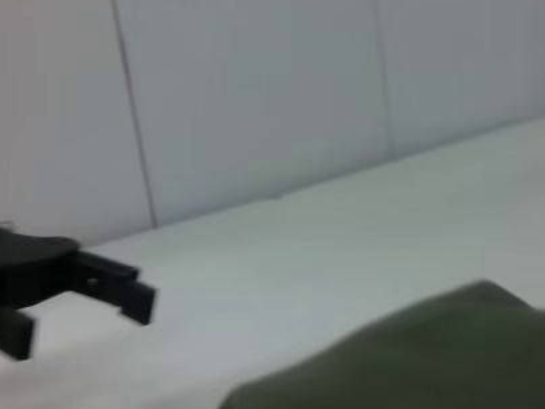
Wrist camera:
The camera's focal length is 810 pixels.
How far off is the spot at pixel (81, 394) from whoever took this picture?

Approximately 55.0 centimeters.

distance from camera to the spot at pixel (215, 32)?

Estimated at 104.5 centimeters.

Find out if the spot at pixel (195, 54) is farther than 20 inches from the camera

Yes

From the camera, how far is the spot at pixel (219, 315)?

Its depth is about 65.7 centimeters.

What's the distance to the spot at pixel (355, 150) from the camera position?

Approximately 118.7 centimeters.

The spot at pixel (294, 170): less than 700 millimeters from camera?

No

